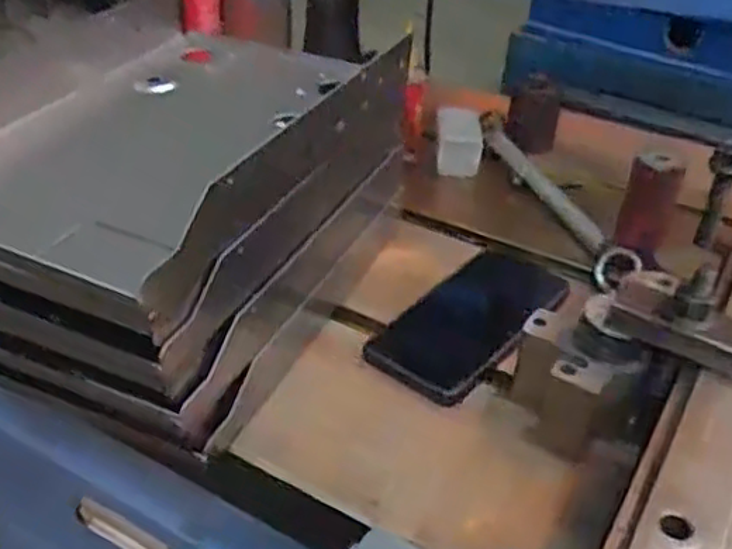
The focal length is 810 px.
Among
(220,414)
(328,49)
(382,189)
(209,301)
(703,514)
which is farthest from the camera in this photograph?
(328,49)

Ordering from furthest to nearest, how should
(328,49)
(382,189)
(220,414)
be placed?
(328,49) > (382,189) > (220,414)

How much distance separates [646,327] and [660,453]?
0.282ft

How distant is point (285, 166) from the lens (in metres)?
0.467

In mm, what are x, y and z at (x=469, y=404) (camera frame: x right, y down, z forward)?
(68, 85, 534)

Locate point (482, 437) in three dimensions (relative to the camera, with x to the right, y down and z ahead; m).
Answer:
(0.073, 0.103, 0.517)

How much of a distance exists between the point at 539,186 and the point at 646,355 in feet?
0.986

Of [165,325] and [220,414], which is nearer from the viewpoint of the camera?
[165,325]

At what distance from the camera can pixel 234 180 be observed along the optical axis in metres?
0.425

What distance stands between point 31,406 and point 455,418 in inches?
15.04

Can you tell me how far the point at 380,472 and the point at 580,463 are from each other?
4.74 inches

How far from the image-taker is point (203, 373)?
44.9cm

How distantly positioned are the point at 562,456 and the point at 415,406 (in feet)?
0.325

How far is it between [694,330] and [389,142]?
26.0 cm

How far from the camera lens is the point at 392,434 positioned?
52.5 cm

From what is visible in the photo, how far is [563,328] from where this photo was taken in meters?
0.516

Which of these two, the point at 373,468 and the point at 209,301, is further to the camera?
the point at 373,468

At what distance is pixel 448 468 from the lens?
50.4 cm

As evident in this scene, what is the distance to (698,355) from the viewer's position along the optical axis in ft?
1.513

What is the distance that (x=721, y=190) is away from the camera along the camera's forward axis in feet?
1.877

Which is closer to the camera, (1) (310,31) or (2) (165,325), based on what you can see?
(2) (165,325)

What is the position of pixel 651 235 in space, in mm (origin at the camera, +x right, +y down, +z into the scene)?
(229, -31, 660)

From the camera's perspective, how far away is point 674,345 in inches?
18.42
